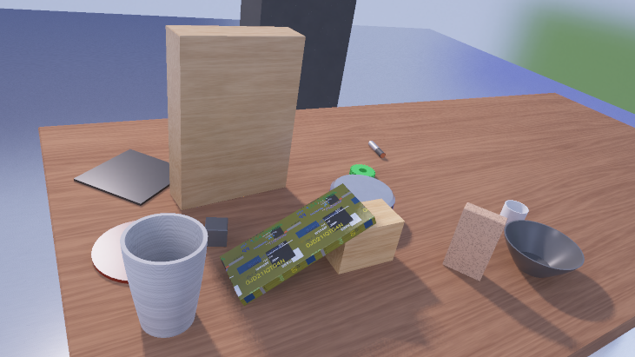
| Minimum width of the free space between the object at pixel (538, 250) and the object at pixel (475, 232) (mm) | 31 |
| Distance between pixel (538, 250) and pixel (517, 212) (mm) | 63 |
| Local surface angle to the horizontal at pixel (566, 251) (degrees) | 57 |
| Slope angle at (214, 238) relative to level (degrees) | 90 |
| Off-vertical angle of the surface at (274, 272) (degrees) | 63 |
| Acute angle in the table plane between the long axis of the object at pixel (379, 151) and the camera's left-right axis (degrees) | 68 |
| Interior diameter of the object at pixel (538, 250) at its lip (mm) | 90 |
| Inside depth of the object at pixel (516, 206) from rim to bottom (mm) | 19 |
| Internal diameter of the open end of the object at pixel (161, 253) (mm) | 58 |
